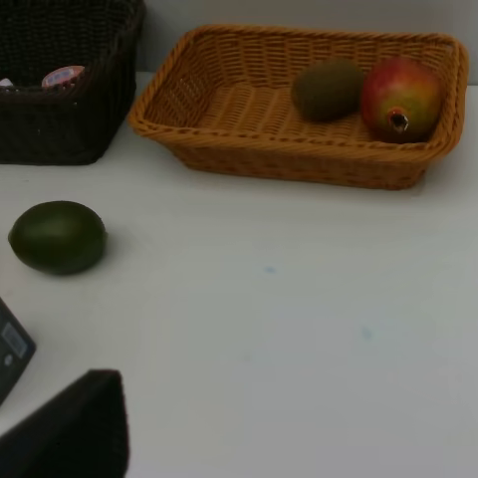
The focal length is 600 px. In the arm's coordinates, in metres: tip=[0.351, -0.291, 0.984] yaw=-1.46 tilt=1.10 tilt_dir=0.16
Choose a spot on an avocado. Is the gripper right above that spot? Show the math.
Avocado: at (57, 238)
Where the gripper would land: below the image
Offset right in the image ≈ -0.230 m
Offset up in the image ≈ 0.264 m
Image right, in the arm's axes = (cos(yaw), sin(yaw)) = (cos(-1.46), sin(-1.46)) = (0.111, -0.994)
Image up, in the arm's axes = (-sin(yaw), cos(yaw)) = (0.994, 0.111)
Move = offset right * image right + offset up * image up = -0.230 * (0.111, -0.994) + 0.264 * (0.994, 0.111) = (0.237, 0.258) m
New position = tip + move = (0.351, -0.291) + (0.237, 0.258) = (0.588, -0.033) m
Length of the move = sqrt(0.237^2 + 0.258^2) = 0.350 m
Lined up (within 0.02 m)? 0.350 >= 0.02, so no
